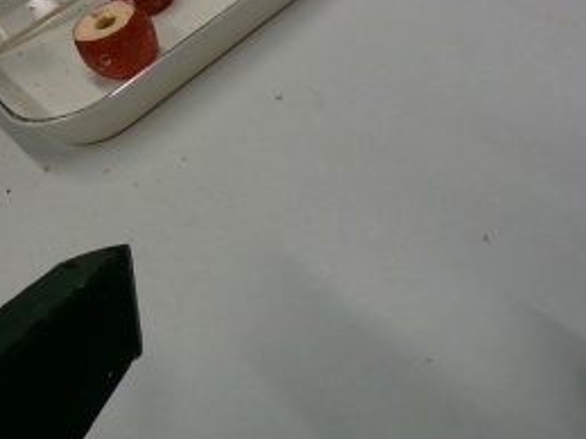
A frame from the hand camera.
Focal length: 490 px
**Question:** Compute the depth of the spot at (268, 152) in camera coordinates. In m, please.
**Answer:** 0.165

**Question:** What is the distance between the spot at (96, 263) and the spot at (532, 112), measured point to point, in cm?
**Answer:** 13.1

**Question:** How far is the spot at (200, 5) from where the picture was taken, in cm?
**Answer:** 22.4

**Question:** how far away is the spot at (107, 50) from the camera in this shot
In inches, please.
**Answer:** 7.5

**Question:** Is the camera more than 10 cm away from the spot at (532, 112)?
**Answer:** Yes.

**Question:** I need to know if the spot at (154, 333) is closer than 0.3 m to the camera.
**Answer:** Yes.

